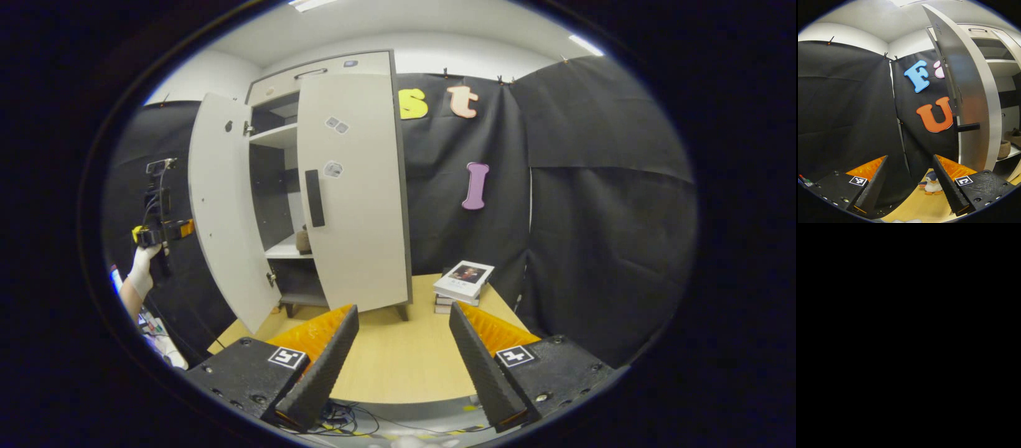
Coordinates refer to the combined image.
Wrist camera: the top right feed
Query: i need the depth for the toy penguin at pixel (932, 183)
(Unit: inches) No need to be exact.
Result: 17 inches
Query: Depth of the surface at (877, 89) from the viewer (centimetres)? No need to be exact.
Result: 84 centimetres
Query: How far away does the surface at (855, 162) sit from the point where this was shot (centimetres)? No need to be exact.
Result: 52 centimetres
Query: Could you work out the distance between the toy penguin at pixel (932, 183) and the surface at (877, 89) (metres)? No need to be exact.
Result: 0.93 metres
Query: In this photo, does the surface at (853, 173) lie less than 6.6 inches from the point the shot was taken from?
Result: yes
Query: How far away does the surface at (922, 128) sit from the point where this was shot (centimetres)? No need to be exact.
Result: 100 centimetres
